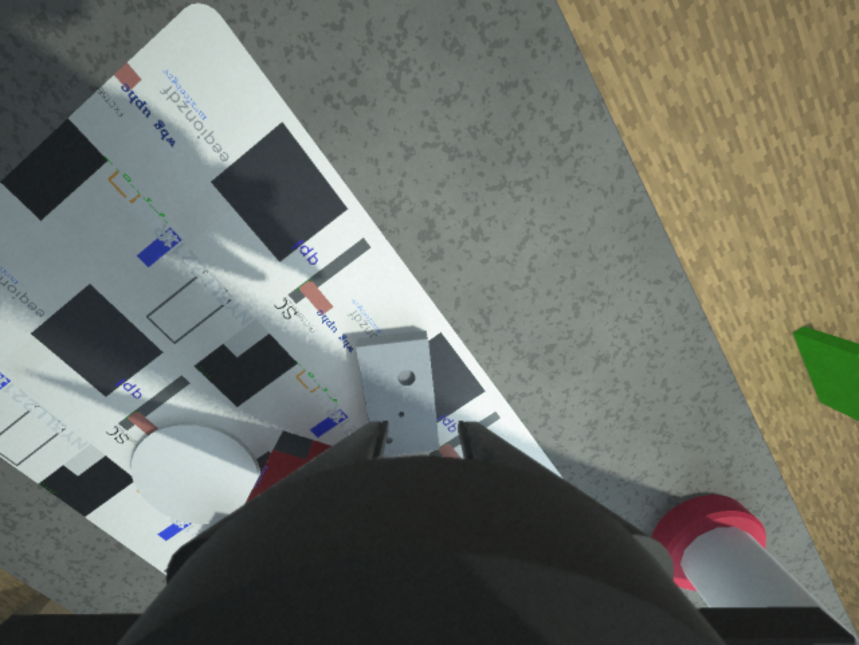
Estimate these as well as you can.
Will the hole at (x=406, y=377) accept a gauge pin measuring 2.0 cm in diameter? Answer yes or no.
no
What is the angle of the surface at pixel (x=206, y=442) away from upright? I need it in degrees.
90
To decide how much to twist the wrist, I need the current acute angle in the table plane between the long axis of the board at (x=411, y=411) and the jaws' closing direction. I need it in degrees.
84
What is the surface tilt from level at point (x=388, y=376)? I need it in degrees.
0
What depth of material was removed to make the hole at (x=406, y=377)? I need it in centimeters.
0.5
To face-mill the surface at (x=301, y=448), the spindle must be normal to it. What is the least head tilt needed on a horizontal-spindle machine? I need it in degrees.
0
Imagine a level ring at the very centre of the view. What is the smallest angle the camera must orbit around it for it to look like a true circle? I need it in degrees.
19
